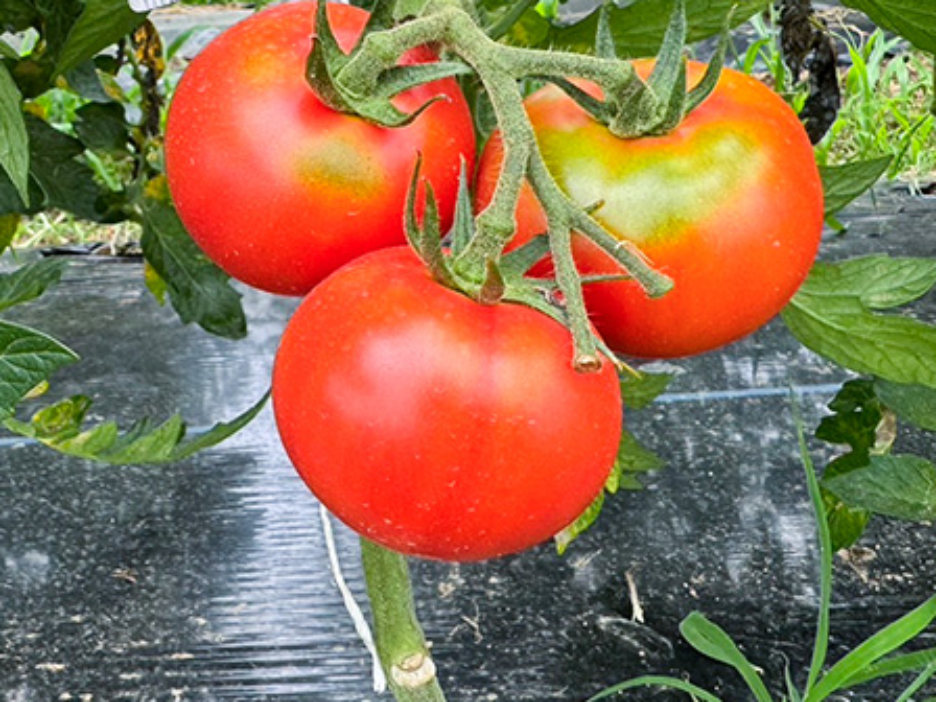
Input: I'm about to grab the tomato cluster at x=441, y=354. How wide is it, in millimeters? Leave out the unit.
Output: 121
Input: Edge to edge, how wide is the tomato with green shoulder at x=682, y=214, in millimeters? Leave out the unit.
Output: 71
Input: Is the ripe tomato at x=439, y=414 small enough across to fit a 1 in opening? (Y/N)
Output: N
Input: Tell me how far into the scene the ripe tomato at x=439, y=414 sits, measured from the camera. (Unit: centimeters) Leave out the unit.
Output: 40.6
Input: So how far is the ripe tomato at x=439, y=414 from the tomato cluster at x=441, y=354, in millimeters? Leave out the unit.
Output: 12
